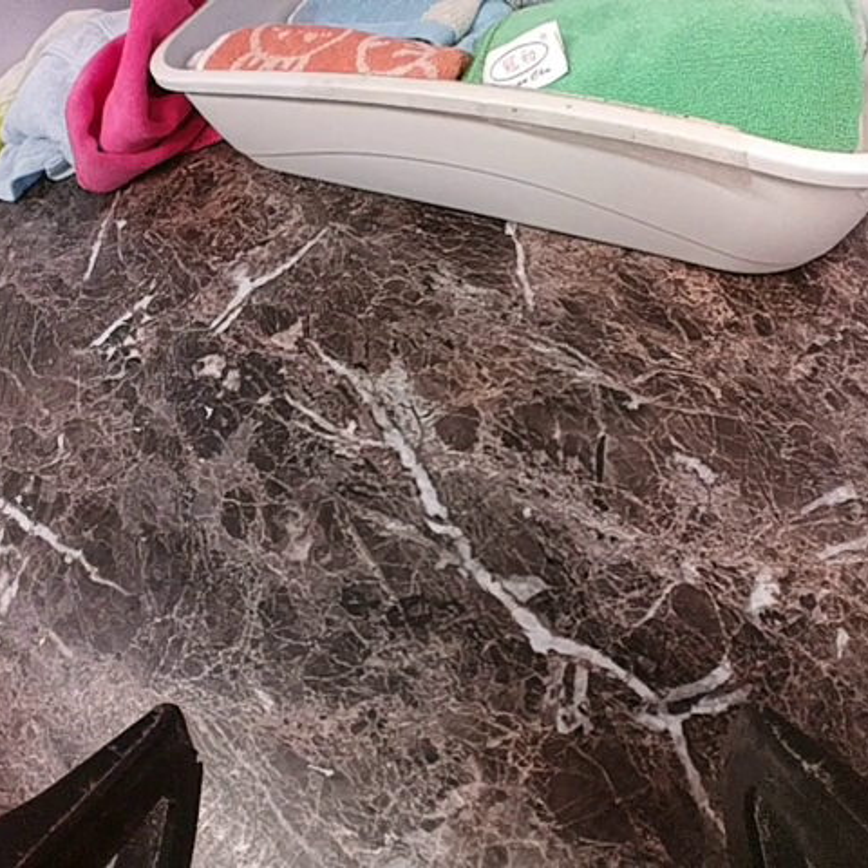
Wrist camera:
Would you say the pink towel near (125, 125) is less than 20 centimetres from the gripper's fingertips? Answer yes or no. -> No
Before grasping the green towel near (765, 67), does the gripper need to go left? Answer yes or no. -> No
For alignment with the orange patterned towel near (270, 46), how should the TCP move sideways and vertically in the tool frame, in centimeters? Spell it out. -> Left nine centimetres, up fifteen centimetres
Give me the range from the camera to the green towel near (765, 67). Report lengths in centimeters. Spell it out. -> Sixteen centimetres
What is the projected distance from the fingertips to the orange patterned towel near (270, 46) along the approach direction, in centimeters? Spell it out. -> Twenty-three centimetres
